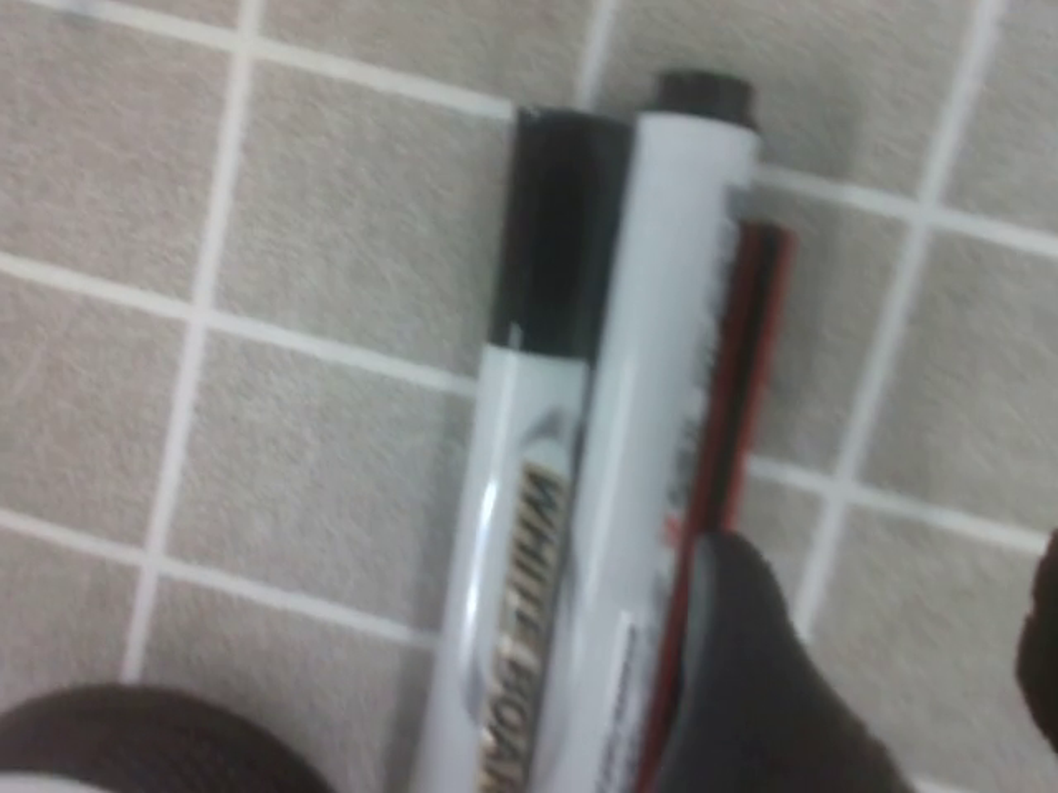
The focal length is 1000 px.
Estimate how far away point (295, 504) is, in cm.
16.8
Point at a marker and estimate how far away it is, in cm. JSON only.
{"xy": [571, 156], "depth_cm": 14.0}
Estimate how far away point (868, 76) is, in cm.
14.7
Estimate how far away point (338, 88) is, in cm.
15.8
